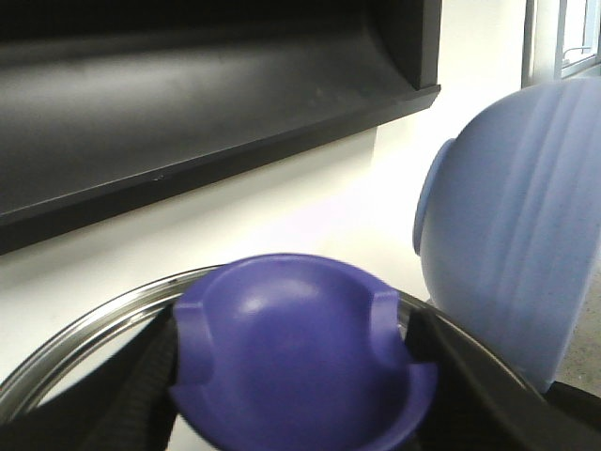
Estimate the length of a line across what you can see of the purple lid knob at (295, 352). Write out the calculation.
True size ≈ 4.9 cm
Edges: (179, 352), (408, 352)
Size in the image = 408 − 179 = 229 px
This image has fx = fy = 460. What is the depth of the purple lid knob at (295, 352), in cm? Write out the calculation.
Depth = focal length × true size ÷ size in the image = 460 × 4.9 ÷ 229 = 9.8 cm
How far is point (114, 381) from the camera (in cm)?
7.7
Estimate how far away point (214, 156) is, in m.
0.302
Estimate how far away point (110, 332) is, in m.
0.143
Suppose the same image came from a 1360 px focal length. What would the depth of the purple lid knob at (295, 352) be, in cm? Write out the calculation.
Depth = focal length × true size ÷ size in the image = 1360 × 4.9 ÷ 229 = 29.1 cm
